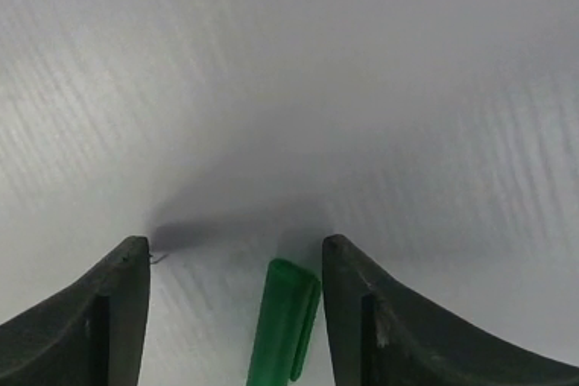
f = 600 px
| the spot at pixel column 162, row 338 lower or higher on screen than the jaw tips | lower |
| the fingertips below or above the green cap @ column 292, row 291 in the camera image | above |
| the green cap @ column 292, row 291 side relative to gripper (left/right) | right |
